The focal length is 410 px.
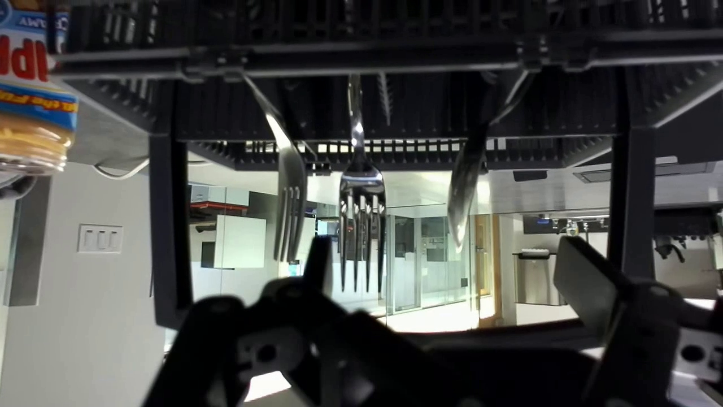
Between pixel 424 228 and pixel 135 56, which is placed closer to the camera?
pixel 135 56

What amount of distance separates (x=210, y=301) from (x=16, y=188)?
1.991 ft

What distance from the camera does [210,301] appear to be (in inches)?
4.19

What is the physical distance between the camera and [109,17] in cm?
13.4

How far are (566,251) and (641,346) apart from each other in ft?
0.224

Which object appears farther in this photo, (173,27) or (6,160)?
(6,160)

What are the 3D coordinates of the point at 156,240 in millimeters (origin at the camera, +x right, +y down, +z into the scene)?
(-98, 17, 194)

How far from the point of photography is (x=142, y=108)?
0.183 meters

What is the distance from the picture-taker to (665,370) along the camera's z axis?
7.9 cm

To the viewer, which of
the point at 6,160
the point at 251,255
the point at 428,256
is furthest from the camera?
the point at 428,256

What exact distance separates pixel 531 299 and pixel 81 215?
2.894m

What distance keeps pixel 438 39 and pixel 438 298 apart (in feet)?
19.624

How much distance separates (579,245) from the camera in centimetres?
14.5

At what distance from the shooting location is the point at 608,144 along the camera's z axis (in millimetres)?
213

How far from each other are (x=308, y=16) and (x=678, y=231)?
9.361 ft

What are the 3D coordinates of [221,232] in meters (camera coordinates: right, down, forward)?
(-1.669, 0.323, 4.816)

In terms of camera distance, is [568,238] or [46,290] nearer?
[568,238]

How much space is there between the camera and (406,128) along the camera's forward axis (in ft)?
0.646

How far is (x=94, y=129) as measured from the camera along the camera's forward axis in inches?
24.00

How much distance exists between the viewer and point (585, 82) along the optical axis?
19.1cm

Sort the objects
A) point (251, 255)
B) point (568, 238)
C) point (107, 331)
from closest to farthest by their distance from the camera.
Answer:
point (568, 238) → point (107, 331) → point (251, 255)

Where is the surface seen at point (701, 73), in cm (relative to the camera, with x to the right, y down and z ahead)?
(11.5, -4.5, 14.2)

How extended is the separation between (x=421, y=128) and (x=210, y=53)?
0.102 m
